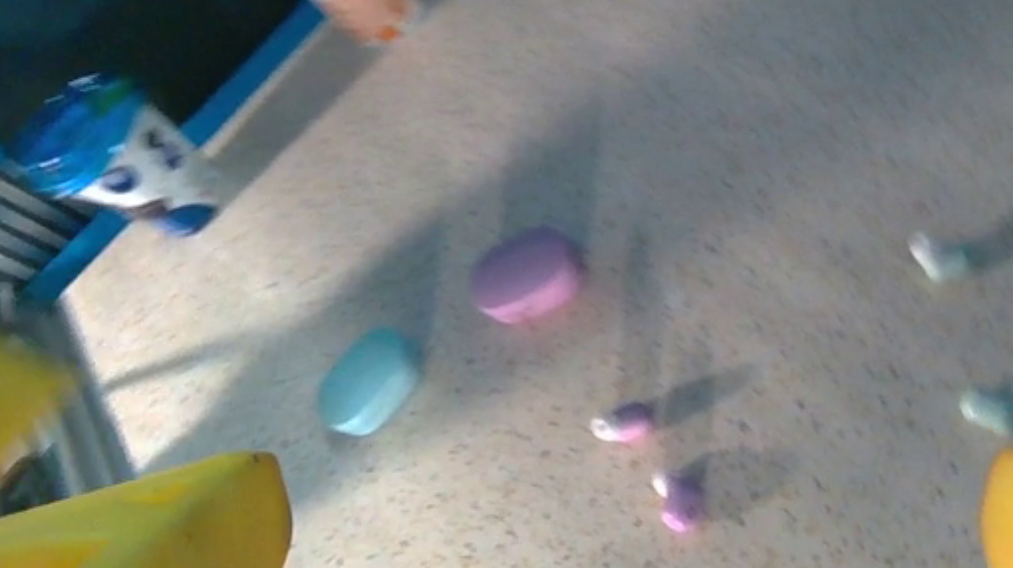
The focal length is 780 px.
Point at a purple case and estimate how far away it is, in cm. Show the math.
Position in the image: (527, 275)
Edge pixels: (475, 302), (578, 250)
Size in pixels = √((578 − 475)² + (302 − 250)²) = 115 px
True size ≈ 6.0 cm
Distance = focal length × true size ÷ size in pixels = 780 × 6.0 ÷ 115 = 40.7 cm
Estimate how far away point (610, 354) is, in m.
0.381
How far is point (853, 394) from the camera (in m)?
0.322
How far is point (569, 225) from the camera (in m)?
0.436
